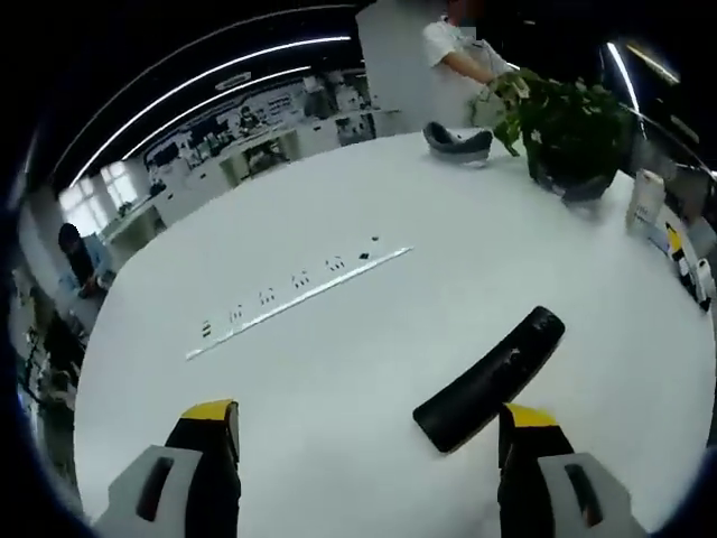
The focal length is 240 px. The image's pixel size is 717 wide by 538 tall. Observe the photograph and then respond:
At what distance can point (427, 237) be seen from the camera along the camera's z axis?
0.934 feet

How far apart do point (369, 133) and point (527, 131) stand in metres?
1.866

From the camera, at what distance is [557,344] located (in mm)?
160

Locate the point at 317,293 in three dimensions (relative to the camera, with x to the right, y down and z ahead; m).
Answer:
(-0.055, 0.010, 0.247)

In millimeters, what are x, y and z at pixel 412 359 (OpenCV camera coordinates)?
(35, 61, 181)

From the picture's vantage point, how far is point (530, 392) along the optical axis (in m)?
0.140

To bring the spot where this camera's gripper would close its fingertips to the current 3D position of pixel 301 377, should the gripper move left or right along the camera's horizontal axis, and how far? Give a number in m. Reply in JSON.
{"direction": "left", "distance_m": 0.054}

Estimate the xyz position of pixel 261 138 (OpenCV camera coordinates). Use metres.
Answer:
(-1.023, -1.378, 1.764)

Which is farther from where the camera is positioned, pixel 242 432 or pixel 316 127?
pixel 316 127

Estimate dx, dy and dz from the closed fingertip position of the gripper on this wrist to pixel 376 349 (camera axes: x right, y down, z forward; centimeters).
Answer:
(0.9, 0.4, 6.8)

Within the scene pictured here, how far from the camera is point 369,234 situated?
0.305 metres

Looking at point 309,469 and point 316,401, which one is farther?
point 316,401

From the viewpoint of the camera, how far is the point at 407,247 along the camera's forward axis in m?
0.276

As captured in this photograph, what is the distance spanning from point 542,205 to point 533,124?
17.4cm

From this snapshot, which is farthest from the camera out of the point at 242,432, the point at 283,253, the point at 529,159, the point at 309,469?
the point at 529,159

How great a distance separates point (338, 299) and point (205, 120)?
3.525 metres

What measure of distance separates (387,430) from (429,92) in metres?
1.917

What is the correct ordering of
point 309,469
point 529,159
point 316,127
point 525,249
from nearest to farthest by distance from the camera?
point 309,469 → point 525,249 → point 529,159 → point 316,127

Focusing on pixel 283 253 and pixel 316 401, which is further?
pixel 283 253

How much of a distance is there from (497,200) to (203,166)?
77.22 inches

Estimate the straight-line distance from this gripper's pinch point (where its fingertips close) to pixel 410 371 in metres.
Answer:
0.064

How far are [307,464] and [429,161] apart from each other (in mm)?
572

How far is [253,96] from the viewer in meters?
2.152

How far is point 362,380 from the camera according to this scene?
175mm

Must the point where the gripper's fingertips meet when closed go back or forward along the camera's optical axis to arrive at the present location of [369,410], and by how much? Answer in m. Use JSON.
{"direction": "forward", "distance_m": 0.033}

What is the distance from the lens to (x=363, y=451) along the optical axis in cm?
13.6

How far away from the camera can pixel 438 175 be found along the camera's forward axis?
419mm
